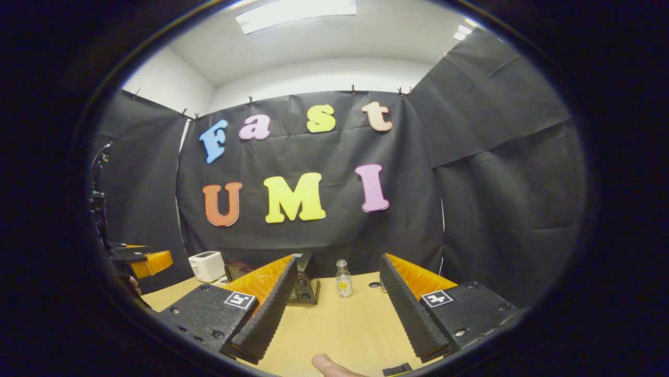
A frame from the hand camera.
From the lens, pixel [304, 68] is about 131 cm away.
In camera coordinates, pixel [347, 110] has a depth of 106 cm.
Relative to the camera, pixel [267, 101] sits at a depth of 104 cm.
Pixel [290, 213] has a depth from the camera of 93 cm.
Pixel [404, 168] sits 99 cm from the camera.
